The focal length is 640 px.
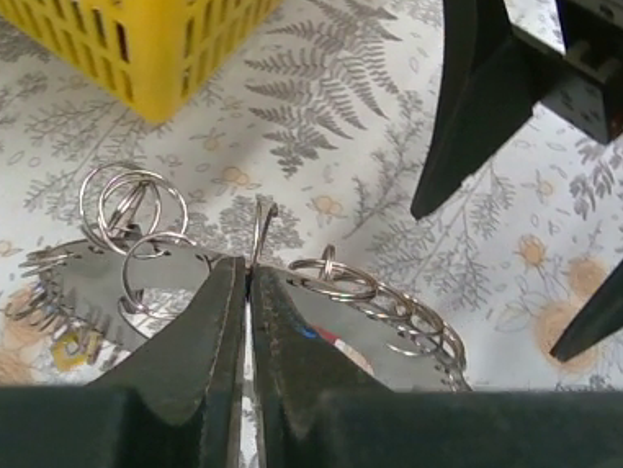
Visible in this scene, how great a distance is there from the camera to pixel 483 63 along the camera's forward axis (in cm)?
25.6

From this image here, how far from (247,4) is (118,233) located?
151mm

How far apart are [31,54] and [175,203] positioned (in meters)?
0.140

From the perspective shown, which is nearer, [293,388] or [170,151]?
[293,388]

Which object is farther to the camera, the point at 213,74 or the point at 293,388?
the point at 213,74

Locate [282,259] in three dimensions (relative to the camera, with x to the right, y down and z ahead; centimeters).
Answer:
(-1.8, 1.5, 37.9)

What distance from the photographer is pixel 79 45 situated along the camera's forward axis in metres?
0.342

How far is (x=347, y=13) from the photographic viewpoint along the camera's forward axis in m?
0.455

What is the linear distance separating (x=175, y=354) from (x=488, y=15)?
0.651 feet

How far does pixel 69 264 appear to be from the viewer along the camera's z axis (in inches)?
13.74

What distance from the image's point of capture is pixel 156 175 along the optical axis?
0.379 m

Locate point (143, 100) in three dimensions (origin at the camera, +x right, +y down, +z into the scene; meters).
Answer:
(-0.096, -0.076, 0.355)

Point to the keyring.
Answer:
(112, 277)

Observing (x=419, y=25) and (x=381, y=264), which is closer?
(x=381, y=264)

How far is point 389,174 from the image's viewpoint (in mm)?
414

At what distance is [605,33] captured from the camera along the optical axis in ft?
0.779

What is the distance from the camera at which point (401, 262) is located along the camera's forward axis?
39.4 cm

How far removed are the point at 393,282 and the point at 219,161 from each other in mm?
128
